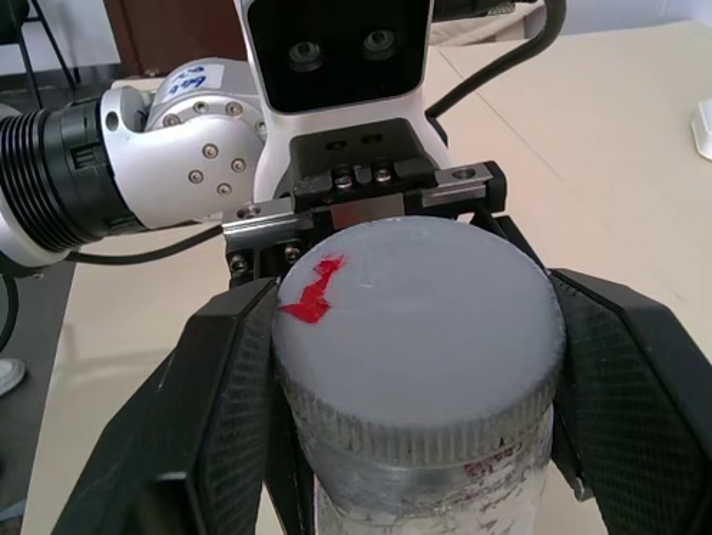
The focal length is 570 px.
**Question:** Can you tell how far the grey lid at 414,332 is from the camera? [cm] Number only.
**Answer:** 8.9

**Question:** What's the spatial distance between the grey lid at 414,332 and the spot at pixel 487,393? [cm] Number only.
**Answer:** 1.5

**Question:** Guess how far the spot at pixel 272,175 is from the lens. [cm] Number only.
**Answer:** 17.5

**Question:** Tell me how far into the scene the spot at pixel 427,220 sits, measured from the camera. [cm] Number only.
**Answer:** 11.0

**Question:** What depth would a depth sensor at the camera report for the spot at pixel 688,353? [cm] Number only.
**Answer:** 6.7

